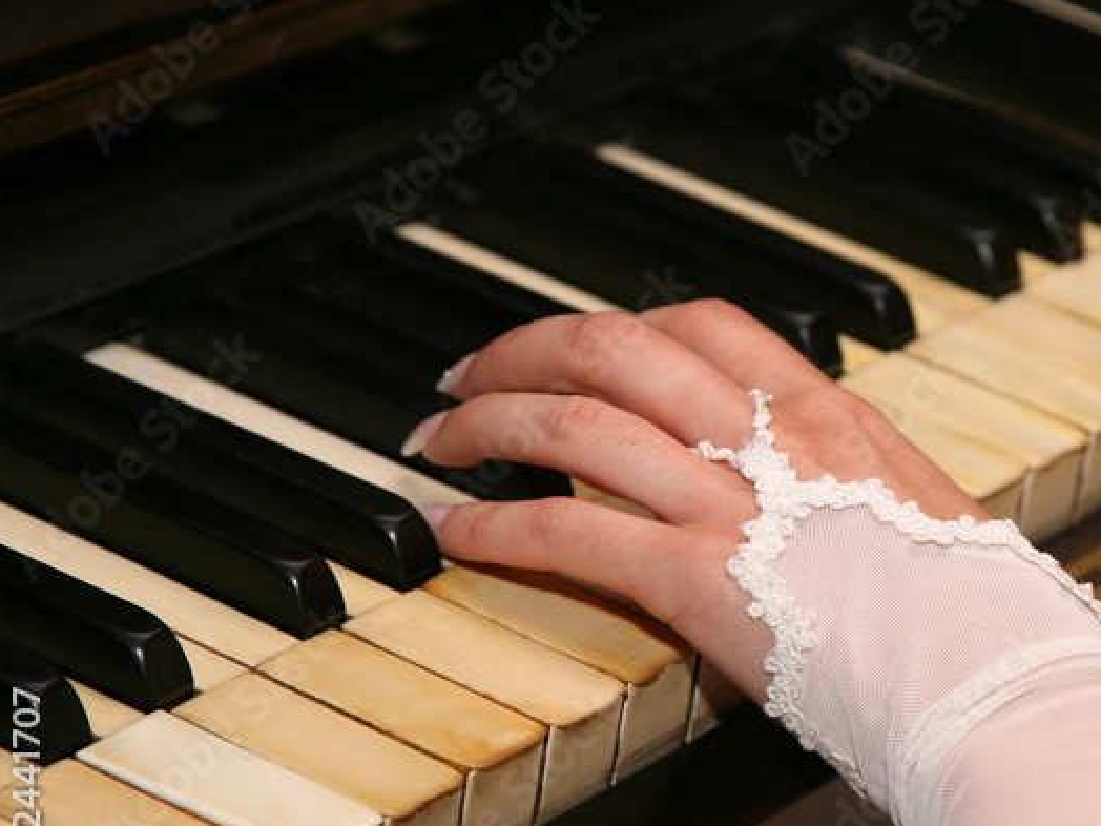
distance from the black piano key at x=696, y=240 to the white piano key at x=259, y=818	19.6 centimetres.
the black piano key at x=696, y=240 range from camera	71.6 centimetres.
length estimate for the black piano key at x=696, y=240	9.5 centimetres.
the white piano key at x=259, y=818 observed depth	56.0 centimetres.
